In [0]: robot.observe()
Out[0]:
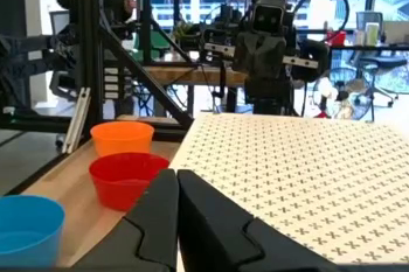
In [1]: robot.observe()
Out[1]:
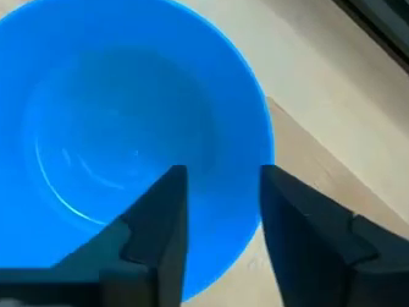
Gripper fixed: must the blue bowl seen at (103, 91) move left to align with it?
nope
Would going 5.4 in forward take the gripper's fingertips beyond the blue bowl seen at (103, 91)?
yep
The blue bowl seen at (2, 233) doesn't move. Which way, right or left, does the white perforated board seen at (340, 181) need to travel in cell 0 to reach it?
left
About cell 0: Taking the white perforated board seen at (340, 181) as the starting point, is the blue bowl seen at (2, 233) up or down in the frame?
down
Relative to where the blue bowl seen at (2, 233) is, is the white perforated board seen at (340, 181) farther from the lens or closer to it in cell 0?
closer
